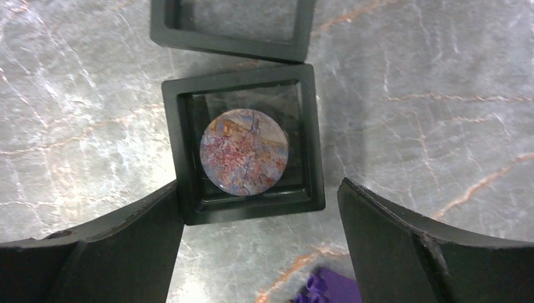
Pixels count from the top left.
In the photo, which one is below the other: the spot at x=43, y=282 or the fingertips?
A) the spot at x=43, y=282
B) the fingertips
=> A
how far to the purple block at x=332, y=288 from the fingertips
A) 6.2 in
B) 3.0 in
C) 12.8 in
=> B
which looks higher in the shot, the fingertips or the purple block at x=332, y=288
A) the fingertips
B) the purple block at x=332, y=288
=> A
